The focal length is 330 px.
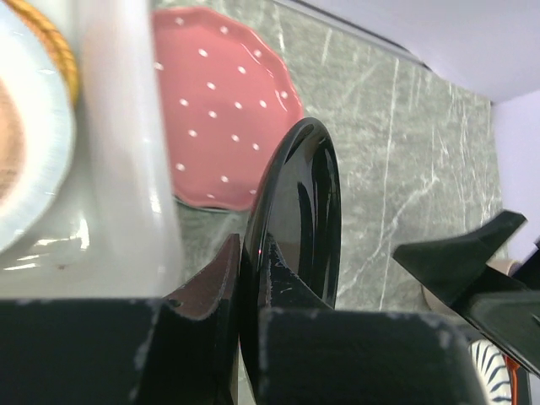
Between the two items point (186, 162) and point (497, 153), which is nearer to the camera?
point (186, 162)

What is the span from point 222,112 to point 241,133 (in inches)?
1.11

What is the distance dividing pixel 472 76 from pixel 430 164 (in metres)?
0.227

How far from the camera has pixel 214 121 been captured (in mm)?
322

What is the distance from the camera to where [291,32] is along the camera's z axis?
418 millimetres

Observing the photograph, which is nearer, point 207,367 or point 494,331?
point 207,367

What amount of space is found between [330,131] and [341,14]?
0.597ft

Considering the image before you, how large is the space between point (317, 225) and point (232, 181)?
0.127 metres

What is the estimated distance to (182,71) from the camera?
0.309 m

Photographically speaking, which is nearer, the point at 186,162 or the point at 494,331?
the point at 494,331

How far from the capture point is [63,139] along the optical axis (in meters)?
0.199

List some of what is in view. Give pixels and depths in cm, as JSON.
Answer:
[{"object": "white plate", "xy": [29, 144], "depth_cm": 18.9}, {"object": "pink white-dotted plate", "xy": [220, 110], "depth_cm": 32.7}, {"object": "plastic bin", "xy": [127, 152], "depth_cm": 18.4}, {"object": "dark glossy plate", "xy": [295, 219], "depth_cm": 20.0}]

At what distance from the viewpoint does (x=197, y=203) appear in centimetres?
29.4

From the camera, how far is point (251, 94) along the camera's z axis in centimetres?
34.9

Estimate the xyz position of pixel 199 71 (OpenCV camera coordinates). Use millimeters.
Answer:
(-67, -129, 319)

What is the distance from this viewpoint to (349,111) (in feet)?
1.509

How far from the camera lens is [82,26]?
24.3cm

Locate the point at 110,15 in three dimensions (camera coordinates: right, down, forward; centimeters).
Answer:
(-9.2, -11.0, 19.0)
